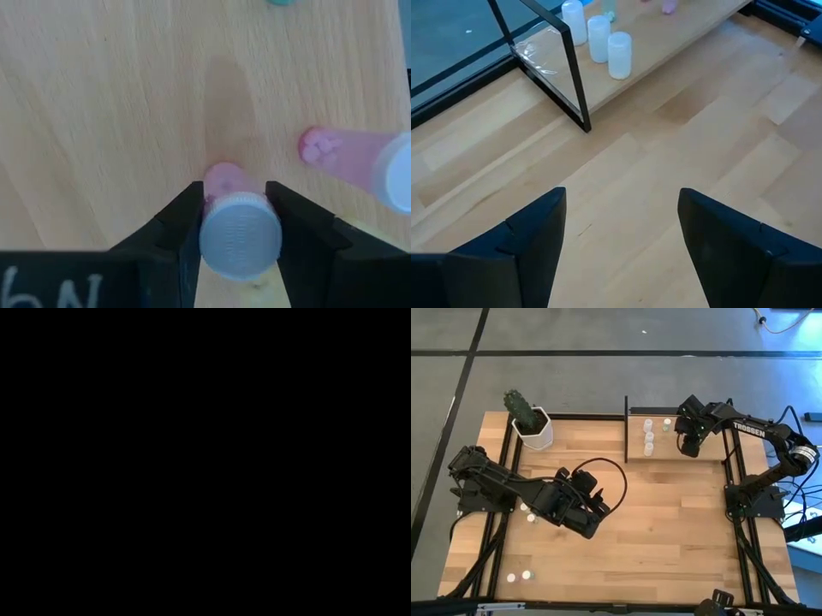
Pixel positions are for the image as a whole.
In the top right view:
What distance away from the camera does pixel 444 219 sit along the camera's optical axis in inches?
14.03

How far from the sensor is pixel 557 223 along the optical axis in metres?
0.094

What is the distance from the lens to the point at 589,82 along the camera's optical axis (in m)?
0.412

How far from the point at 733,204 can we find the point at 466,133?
405 mm

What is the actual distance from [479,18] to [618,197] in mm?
2189

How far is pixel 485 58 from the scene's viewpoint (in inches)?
69.18

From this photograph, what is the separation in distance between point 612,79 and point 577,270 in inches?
10.55

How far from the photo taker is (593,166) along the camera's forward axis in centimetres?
39.4

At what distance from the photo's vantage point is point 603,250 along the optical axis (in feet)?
1.098

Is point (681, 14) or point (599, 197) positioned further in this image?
point (681, 14)

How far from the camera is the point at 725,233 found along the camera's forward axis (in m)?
0.075

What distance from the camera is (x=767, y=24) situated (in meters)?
0.539

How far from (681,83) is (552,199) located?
418 mm

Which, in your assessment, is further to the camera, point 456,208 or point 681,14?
point 681,14

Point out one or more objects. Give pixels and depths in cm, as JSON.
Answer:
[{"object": "white bottles", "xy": [599, 38], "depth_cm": 39.5}]

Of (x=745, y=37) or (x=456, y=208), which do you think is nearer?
(x=456, y=208)

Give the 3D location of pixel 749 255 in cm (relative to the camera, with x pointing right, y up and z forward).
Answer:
(3.0, -2.4, 6.6)

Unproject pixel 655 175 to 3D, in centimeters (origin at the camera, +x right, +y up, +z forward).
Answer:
(5.2, -3.0, 38.5)
